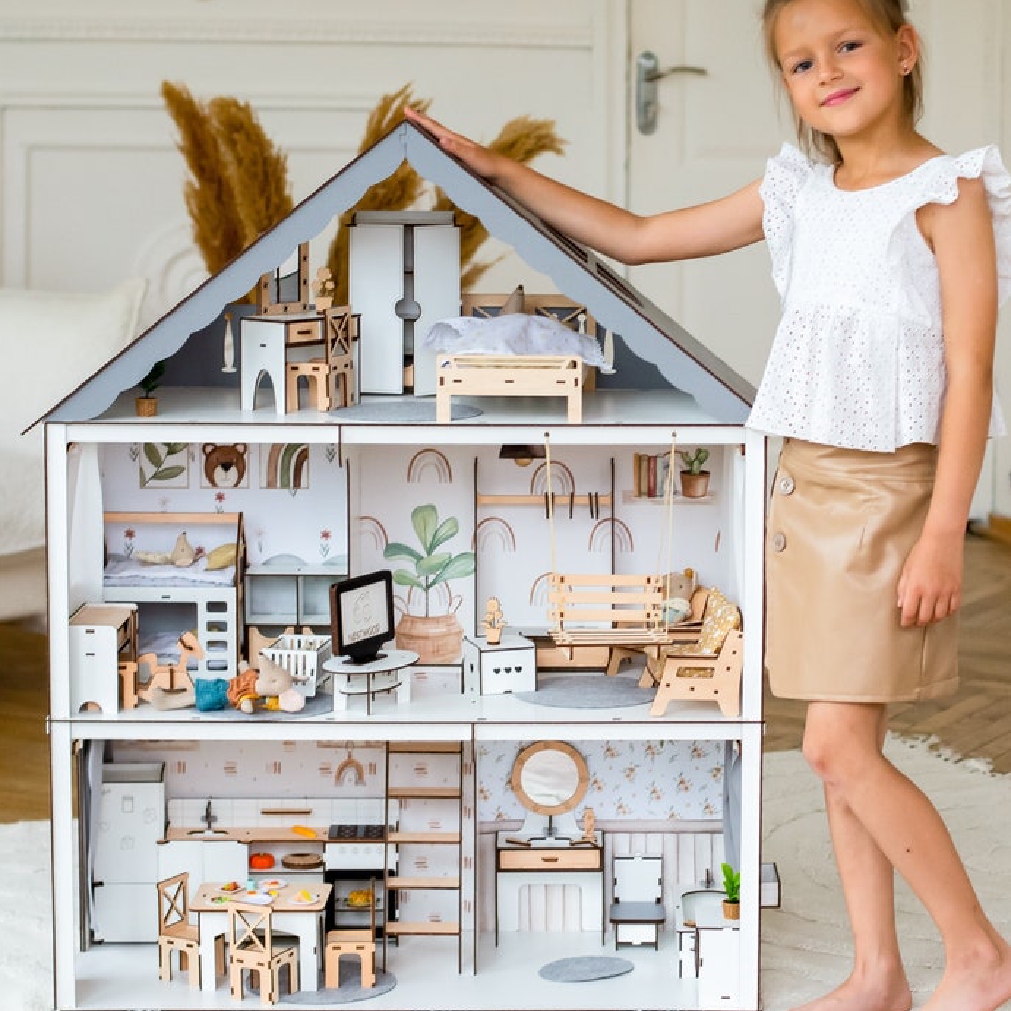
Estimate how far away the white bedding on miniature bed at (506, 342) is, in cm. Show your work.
Edges: (426, 333), (602, 347)
Real span ~ 20.4 cm
Span in pixels = sqrt((602 - 426)**2 + (347 - 333)**2) = 177 px
Focal length ~ 3520 px
Distance from the camera = focal length * real span / span in pixels = 3520 * 20.4 / 177 = 405.7 cm
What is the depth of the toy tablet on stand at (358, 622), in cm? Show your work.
Edges: (362, 574), (362, 664)
Real span ~ 10.4 cm
Span in pixels = 664 - 574 = 90 px
Distance from the camera = focal length * real span / span in pixels = 3520 * 10.4 / 90 = 406.8 cm
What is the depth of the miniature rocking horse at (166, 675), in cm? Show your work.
Edges: (119, 661), (200, 661)
Real span ~ 9.3 cm
Span in pixels = 200 - 119 = 81 px
Distance from the camera = focal length * real span / span in pixels = 3520 * 9.3 / 81 = 404.1 cm
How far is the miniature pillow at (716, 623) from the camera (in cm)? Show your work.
Edges: (716, 590), (701, 655)
Real span ~ 7.6 cm
Span in pixels = sqrt((716 - 701)**2 + (655 - 590)**2) = 67 px
Distance from the camera = focal length * real span / span in pixels = 3520 * 7.6 / 67 = 399.3 cm
